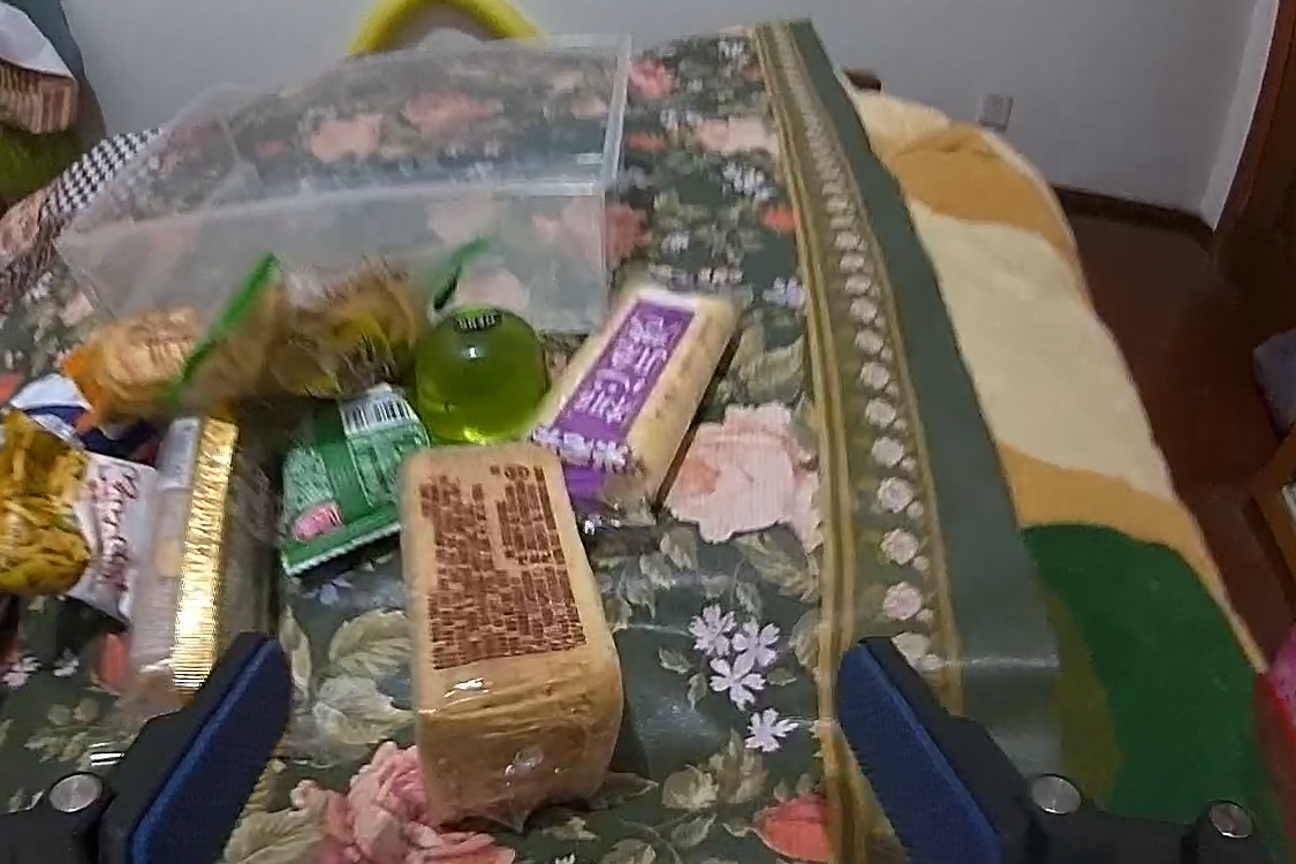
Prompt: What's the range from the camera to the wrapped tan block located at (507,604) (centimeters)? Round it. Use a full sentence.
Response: Looking through the camera, the wrapped tan block located at (507,604) is about 16 centimeters away.

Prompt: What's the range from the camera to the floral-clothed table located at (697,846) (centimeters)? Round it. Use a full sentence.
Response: Looking through the camera, the floral-clothed table located at (697,846) is about 16 centimeters away.

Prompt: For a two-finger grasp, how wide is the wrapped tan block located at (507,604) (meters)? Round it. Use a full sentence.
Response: The width across the wrapped tan block located at (507,604) works out to 0.04 meters.

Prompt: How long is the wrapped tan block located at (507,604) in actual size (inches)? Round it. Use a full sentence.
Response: The true length of the wrapped tan block located at (507,604), not its pixel size, is 4 inches.

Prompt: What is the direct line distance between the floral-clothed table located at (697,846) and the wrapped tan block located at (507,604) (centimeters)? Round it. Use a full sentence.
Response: The 3D distance between the floral-clothed table located at (697,846) and the wrapped tan block located at (507,604) comes to 8 centimeters.

